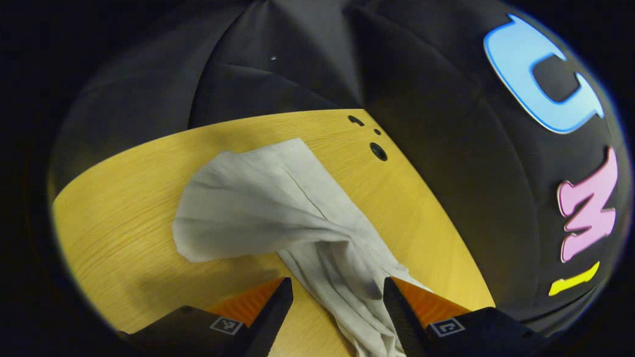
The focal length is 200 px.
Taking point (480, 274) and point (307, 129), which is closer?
point (307, 129)

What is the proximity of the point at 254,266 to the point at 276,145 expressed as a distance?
0.16 meters

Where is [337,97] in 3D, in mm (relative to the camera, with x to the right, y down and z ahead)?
(53, -279, 538)

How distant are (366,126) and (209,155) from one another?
0.41 meters

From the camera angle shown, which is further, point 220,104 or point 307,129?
point 220,104

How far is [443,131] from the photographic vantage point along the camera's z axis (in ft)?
1.26

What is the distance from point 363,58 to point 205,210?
1.749 feet

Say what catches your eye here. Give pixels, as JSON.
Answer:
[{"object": "trousers", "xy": [292, 215]}, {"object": "table", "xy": [116, 215]}]

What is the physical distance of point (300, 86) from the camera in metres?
0.51

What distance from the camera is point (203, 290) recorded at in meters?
0.11

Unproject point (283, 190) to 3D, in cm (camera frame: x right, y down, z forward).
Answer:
(-3.6, 1.4, 20.2)

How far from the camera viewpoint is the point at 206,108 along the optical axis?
1.530 ft

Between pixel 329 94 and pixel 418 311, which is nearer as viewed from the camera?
pixel 418 311

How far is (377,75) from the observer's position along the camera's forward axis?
17.05 inches

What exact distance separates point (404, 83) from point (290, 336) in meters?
0.56

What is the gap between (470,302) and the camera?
11.42 inches

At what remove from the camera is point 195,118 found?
18.70 inches

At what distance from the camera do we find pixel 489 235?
1.226 ft
